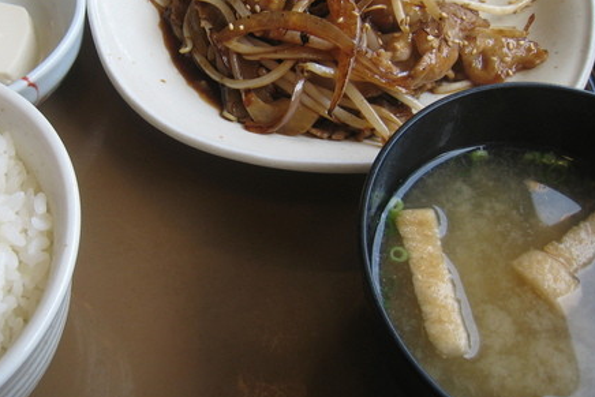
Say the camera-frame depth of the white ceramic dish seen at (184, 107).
Approx. 37.8 cm.

